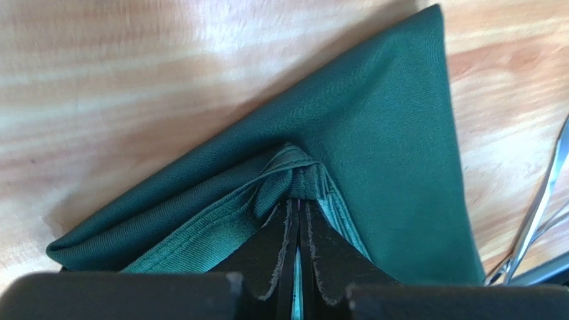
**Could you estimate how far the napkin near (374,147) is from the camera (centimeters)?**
16.4 centimeters

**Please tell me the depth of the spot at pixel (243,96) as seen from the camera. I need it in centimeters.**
12.8 centimeters

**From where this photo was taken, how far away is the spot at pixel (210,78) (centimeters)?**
11.9 centimeters

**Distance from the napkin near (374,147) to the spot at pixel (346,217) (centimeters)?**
3.8 centimeters

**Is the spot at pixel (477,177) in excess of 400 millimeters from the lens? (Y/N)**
N

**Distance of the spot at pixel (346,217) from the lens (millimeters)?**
184 millimeters

